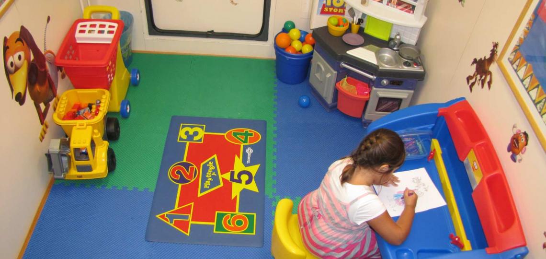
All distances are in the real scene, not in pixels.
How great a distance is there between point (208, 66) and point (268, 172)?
1512 mm

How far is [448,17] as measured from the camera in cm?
281

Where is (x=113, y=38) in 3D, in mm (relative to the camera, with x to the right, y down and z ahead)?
(-1200, -684, 3023)

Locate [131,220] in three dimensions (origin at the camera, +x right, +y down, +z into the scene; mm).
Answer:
(-924, 593, 2621)

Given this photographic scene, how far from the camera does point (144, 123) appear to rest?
331cm

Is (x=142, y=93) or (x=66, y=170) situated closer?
(x=66, y=170)

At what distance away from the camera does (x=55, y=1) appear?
2.93 metres

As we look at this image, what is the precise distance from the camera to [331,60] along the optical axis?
3.25m

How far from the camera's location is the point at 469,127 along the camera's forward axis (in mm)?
2180

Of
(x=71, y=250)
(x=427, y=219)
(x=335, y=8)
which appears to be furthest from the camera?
(x=335, y=8)

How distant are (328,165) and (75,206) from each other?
1806mm

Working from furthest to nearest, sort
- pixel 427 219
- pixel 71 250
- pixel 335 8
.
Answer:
pixel 335 8 → pixel 71 250 → pixel 427 219

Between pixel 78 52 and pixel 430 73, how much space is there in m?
2.71

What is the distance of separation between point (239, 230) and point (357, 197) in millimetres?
1165

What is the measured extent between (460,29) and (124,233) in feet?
8.29

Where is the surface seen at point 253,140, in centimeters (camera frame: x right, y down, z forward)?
(-16, 9, 322)

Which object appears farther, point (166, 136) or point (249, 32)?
point (249, 32)

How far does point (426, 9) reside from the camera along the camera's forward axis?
318 centimetres

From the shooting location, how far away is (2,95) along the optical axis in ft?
7.29

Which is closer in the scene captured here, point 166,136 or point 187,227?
point 187,227

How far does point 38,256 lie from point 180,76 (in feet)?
6.49

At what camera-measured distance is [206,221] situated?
2.63 meters

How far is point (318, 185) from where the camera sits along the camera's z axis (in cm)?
290
